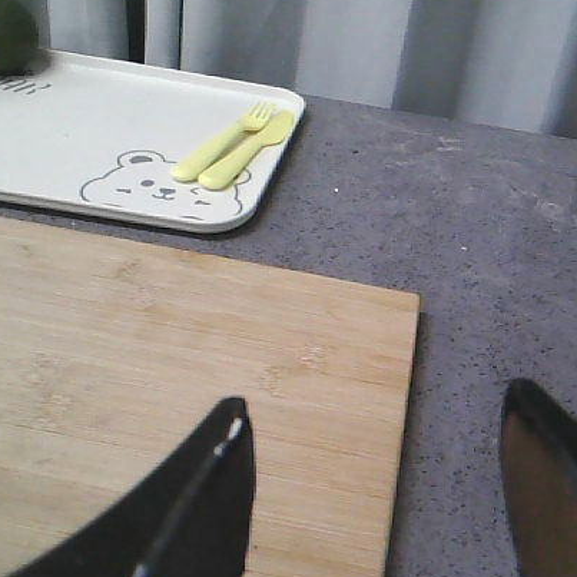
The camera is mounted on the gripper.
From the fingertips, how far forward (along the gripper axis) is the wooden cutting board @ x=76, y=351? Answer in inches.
About 8.5 inches, forward only.
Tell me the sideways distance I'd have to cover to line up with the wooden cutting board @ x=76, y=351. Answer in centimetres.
15.2 centimetres to the left.
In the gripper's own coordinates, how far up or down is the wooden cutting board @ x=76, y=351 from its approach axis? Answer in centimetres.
It's 10.3 centimetres down in the gripper's frame.
